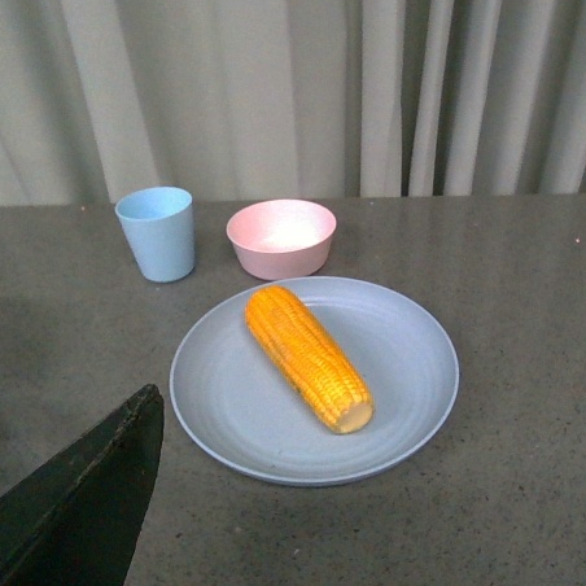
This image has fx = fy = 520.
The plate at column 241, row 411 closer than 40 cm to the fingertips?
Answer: yes
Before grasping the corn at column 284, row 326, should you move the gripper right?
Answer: no
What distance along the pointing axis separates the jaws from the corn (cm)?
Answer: 26.1 cm
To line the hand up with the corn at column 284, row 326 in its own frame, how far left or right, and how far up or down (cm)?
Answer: 4.7 cm to the left, then 16.6 cm down
